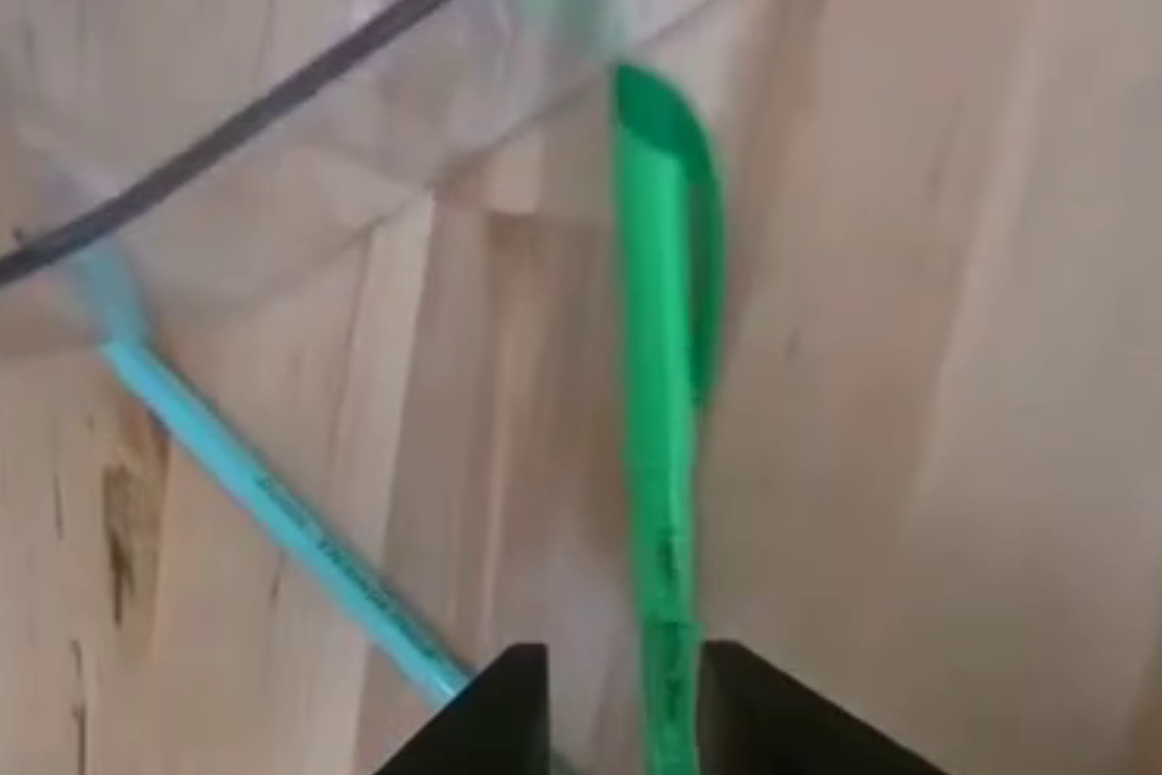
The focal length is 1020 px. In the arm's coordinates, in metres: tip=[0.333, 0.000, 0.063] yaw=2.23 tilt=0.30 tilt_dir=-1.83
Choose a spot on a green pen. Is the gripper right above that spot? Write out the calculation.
Green pen: at (660, 417)
Where the gripper would land: (671, 571)
Offset right in the image ≈ -0.002 m
Offset up in the image ≈ 0.027 m
Image right, in the arm's axes = (cos(yaw), sin(yaw)) = (cos(2.23), sin(2.23)) = (-0.612, 0.790)
Image up, in the arm's axes = (-sin(yaw), cos(yaw)) = (-0.790, -0.612)
Move = offset right · image right + offset up · image up = -0.002 · (-0.612, 0.790) + 0.027 · (-0.790, -0.612) = (-0.020, -0.018) m
Target = tip + move = (0.333, 0.000) + (-0.020, -0.018) = (0.313, -0.018) m
Length of the move = √((-0.020)² + (-0.018)²) = 0.027 m
Lined up (within 0.02 m)? 0.027 ≥ 0.02, so no
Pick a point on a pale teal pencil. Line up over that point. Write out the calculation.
Pale teal pencil: at (329, 573)
Where the gripper would land: (671, 571)
Offset right in the image ≈ -0.062 m
Offset up in the image ≈ -0.002 m
Image right, in the arm's axes = (cos(yaw), sin(yaw)) = (cos(2.23), sin(2.23)) = (-0.612, 0.790)
Image up, in the arm's axes = (-sin(yaw), cos(yaw)) = (-0.790, -0.612)
Move = offset right · image right + offset up · image up = -0.062 · (-0.612, 0.790) + (-0.002) · (-0.790, -0.612) = (0.040, -0.048) m
Target = tip + move = (0.333, 0.000) + (0.040, -0.048) = (0.373, -0.048) m
Length of the move = √(0.040² + (-0.048)²) = 0.062 m
Lined up already (within 0.02 m)? 0.062 ≥ 0.02, so no
